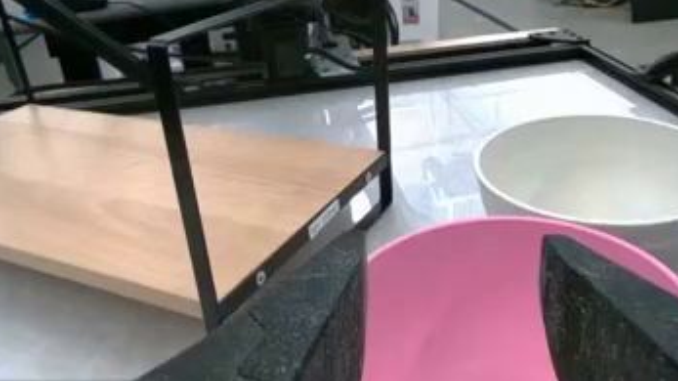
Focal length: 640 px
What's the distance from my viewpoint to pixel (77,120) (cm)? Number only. 60.6
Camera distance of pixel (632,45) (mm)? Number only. 3512
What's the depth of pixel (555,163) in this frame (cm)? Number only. 44.4
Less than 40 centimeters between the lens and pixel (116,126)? No
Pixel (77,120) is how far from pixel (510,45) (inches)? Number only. 21.3
